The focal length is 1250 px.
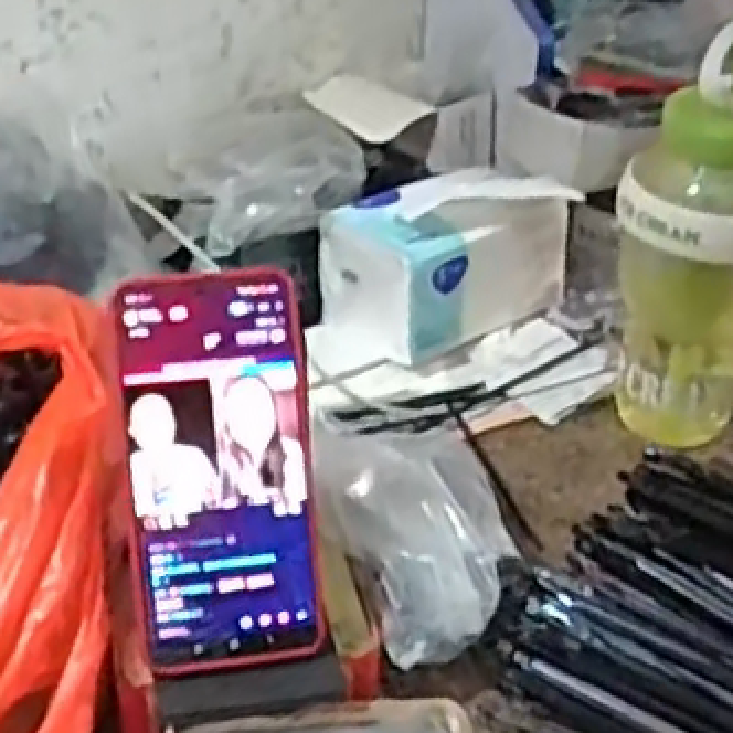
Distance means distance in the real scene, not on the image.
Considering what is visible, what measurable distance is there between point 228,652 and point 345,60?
0.561m

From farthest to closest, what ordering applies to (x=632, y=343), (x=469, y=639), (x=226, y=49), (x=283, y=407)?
(x=226, y=49)
(x=632, y=343)
(x=469, y=639)
(x=283, y=407)

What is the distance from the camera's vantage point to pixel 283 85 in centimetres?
93.1

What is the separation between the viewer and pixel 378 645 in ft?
1.848

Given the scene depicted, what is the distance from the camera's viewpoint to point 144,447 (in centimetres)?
51.3

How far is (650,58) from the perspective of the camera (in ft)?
2.874

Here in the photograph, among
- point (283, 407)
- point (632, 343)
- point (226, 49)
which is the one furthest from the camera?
point (226, 49)

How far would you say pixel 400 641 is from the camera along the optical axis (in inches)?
22.15

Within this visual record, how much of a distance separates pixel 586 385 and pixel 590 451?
5.8 centimetres

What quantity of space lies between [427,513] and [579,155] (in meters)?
0.331

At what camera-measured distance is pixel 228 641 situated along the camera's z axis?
525 mm

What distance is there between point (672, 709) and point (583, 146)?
404 millimetres

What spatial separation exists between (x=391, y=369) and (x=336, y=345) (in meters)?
0.056

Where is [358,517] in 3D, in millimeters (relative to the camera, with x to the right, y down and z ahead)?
(-4, 72, 595)

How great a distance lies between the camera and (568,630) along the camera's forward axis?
604mm

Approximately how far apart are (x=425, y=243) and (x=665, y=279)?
14.4 centimetres

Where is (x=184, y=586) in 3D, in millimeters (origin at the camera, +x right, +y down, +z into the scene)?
(-76, 92, 519)

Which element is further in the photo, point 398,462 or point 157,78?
point 157,78

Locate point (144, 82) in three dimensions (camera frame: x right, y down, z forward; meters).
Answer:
(-0.150, -0.191, 0.854)

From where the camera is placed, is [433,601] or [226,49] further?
[226,49]

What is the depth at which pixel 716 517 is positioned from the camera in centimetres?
63.1

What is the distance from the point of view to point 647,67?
2.836 ft

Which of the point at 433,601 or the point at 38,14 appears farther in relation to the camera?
the point at 38,14
